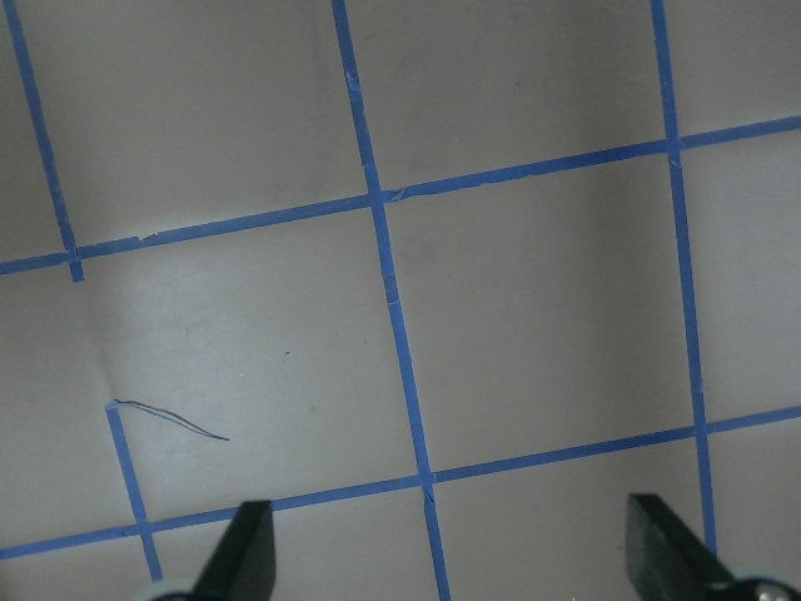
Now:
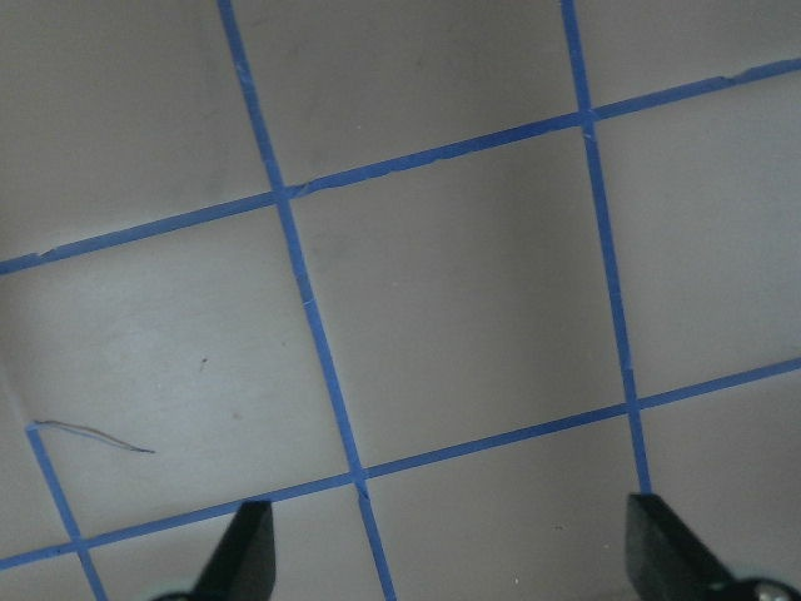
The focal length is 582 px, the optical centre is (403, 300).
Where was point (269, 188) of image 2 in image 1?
[366, 191]
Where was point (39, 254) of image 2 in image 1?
[140, 238]
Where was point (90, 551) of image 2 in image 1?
[154, 535]
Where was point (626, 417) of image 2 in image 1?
[693, 440]
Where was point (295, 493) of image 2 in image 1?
[364, 492]
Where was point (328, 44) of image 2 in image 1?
[435, 60]
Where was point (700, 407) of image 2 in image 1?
[767, 435]
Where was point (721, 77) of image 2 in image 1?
out of view
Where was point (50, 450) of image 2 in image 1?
[128, 430]
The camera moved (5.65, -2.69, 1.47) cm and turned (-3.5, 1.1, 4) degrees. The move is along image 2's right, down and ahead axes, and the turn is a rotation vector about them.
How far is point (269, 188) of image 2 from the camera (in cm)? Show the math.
Same point in image 1: (366, 191)
Lens distortion: small
Corrected for the turn = (366, 191) rotated by (3.5, -1.1, -4) degrees = (345, 157)
Shift in x = 345 - 269 = 76 px
Pixels from centre = 345 - 403 = -58 px
Depth = (focal length * move right - pixels from centre * move ahead) / shift = (582 * 5.65 - (-58) * 1.47) / 76 = (3288.3 - (-85.26)) / 76 = 3373.56 / 76 = 44.4 cm
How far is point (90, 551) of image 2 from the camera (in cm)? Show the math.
Same point in image 1: (154, 535)
Lens distortion: small
Corrected for the turn = (154, 535) rotated by (3.5, -1.1, -4) degrees = (162, 513)
Shift in x = 162 - 90 = 72 px
Pixels from centre = 162 - 403 = -241 px
Depth = (focal length * move right - pixels from centre * move ahead) / shift = (582 * 5.65 - (-241) * 1.47) / 72 = (3288.3 - (-354.27)) / 72 = 3642.57 / 72 = 50.6 cm
